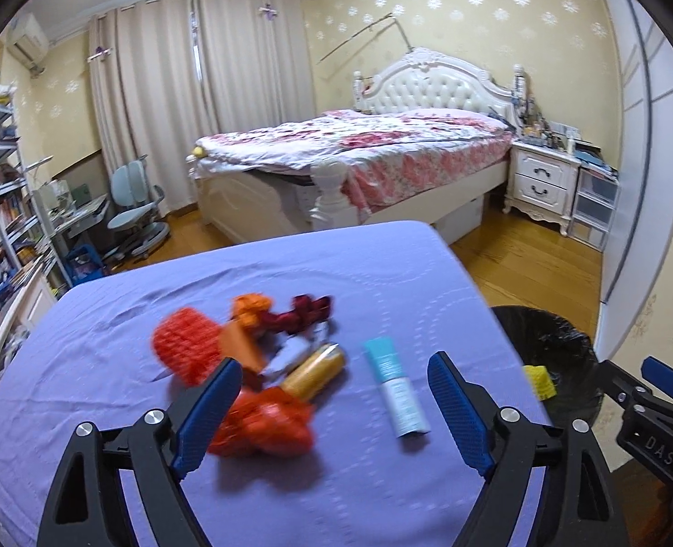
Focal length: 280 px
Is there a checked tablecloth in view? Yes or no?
no
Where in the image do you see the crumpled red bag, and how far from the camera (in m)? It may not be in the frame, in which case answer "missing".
x=267, y=423, 0.131 m
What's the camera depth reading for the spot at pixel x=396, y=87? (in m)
2.282
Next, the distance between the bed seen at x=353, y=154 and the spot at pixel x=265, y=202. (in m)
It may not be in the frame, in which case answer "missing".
0.442
